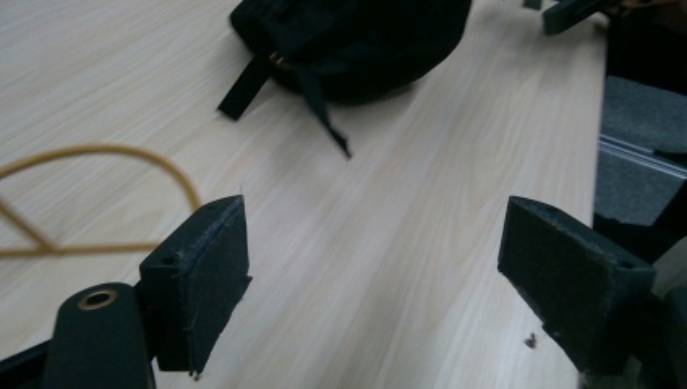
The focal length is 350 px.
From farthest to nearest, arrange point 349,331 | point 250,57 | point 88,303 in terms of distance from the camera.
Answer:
point 250,57 → point 349,331 → point 88,303

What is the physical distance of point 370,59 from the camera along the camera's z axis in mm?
243

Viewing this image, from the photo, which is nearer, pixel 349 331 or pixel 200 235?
pixel 200 235

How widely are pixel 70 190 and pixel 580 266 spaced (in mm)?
263

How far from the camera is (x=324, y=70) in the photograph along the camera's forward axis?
0.813ft

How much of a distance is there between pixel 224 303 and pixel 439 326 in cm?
12.9

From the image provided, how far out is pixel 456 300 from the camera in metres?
0.185

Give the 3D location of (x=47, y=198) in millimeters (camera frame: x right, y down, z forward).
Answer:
(-180, 2, 212)

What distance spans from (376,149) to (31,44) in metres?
0.326

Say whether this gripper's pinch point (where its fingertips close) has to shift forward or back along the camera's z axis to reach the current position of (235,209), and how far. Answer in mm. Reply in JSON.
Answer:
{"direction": "back", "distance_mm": 25}

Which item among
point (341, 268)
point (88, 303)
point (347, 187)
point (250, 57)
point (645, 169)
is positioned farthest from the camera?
point (645, 169)

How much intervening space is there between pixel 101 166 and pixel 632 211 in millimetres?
1346

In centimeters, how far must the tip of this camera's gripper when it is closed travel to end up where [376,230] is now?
9.8

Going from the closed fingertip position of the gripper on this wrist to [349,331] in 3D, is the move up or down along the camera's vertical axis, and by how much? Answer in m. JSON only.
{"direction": "down", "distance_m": 0.060}

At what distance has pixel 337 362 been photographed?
0.164 m

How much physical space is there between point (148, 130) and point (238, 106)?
0.219ft

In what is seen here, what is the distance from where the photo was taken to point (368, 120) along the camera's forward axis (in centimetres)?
27.2

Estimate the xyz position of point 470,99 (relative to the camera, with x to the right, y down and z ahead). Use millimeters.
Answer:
(107, -80, 294)

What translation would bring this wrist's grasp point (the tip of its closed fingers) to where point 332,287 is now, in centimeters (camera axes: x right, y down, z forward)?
(-1.5, 4.2, 7.3)

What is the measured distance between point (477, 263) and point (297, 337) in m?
0.107

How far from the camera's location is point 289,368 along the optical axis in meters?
0.162

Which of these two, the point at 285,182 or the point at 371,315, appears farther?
the point at 285,182

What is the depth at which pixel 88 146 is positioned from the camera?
240mm

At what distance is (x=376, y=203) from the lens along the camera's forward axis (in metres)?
0.223

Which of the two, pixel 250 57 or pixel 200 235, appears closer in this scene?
pixel 200 235

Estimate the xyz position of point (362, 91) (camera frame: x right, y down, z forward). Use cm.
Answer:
(1.4, -7.9, 26.9)

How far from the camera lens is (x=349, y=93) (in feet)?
0.879
